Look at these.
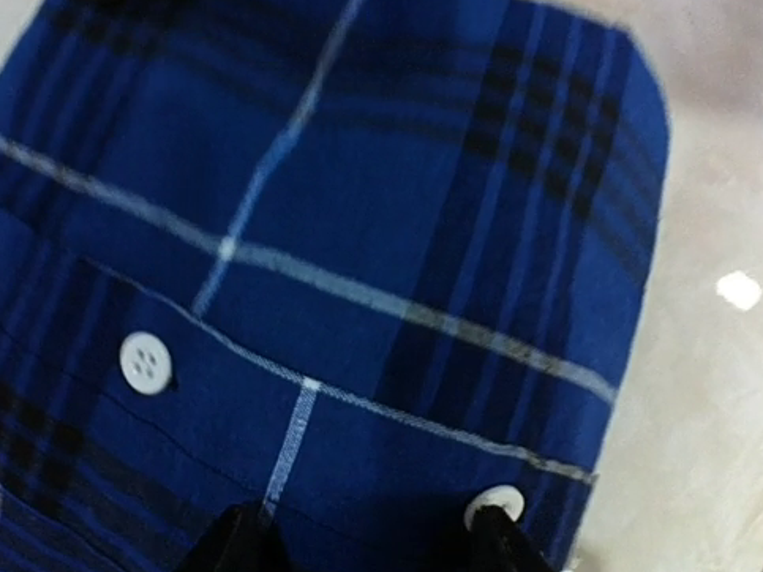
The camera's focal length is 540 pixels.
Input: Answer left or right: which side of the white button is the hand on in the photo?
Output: Right
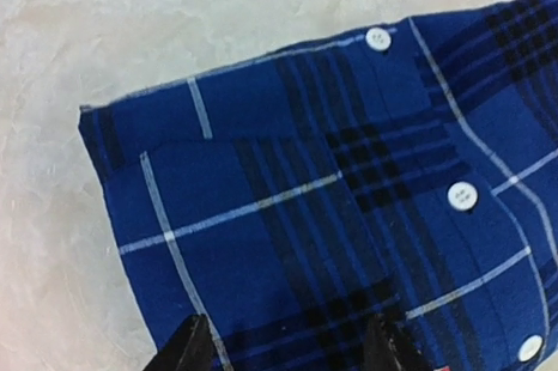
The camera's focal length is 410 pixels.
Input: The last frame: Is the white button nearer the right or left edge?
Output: Right
